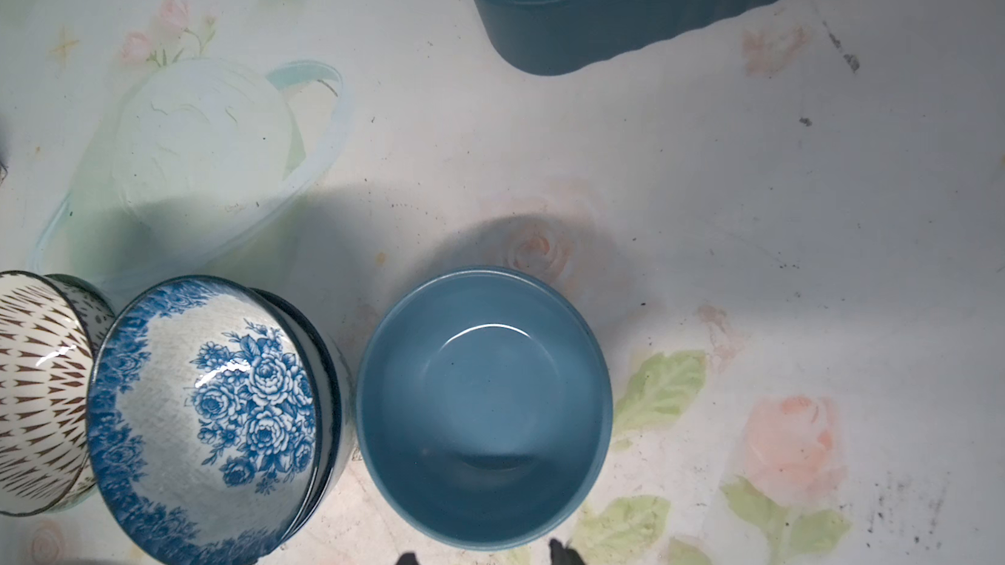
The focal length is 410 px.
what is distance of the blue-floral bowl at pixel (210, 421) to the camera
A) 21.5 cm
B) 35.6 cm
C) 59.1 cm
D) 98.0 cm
A)
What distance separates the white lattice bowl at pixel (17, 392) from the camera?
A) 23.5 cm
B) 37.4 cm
A)
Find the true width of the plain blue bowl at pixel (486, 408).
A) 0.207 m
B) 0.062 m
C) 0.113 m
C)
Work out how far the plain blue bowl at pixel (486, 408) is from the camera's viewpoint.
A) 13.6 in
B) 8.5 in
B)
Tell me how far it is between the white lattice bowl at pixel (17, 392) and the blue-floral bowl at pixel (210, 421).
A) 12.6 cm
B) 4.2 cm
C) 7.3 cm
A)
